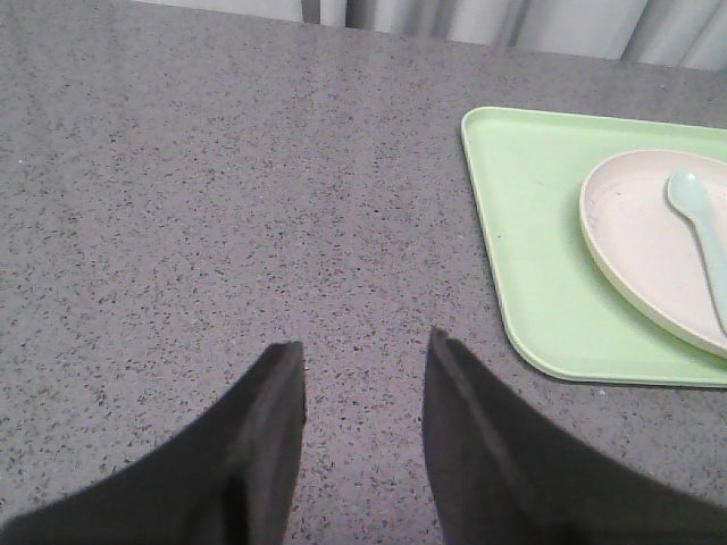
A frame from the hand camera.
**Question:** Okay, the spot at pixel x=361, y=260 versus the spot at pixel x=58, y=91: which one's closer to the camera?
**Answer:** the spot at pixel x=361, y=260

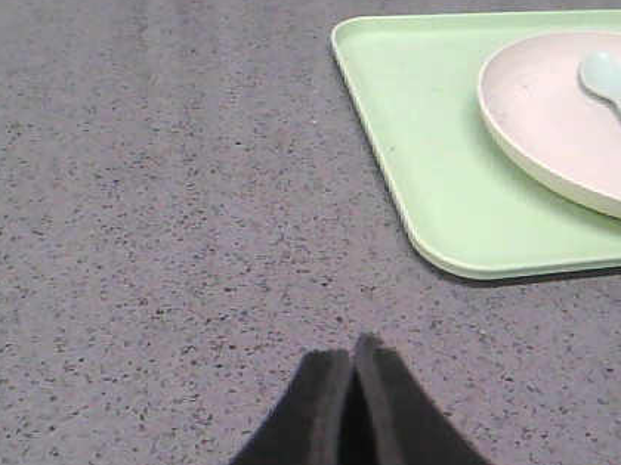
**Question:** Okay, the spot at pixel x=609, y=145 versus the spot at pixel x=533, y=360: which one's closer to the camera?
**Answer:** the spot at pixel x=533, y=360

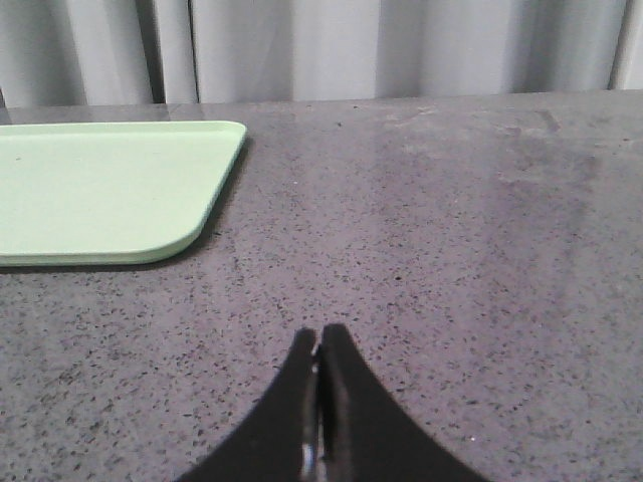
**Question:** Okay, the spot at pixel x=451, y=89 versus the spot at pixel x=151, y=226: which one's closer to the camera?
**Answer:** the spot at pixel x=151, y=226

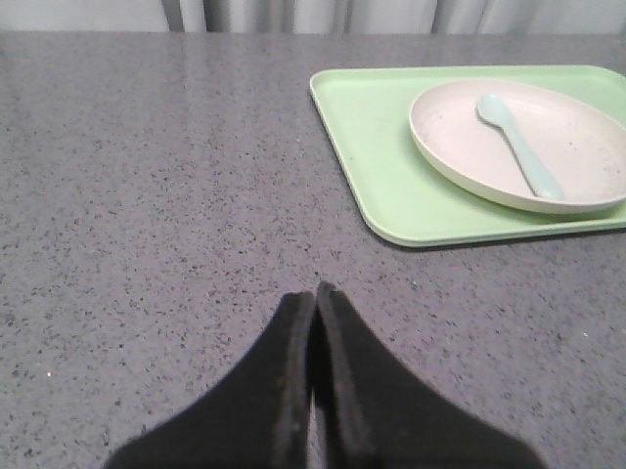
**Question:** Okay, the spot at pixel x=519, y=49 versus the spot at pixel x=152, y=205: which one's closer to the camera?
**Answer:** the spot at pixel x=152, y=205

